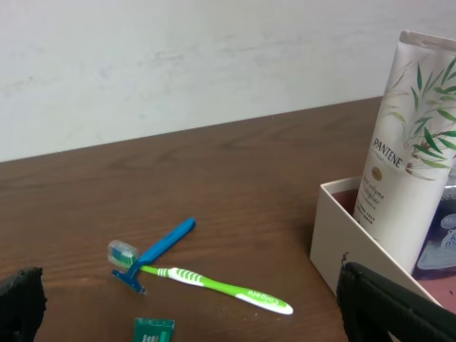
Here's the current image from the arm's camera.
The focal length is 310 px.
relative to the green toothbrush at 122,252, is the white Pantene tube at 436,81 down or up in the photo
up

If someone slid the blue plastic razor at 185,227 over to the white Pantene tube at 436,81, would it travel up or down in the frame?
up

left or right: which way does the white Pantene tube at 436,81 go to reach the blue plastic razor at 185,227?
left

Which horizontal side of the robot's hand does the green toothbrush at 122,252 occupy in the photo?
left

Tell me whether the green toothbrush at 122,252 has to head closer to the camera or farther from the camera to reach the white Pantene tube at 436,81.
closer

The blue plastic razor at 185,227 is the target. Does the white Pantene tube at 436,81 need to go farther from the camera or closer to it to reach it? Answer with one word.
farther

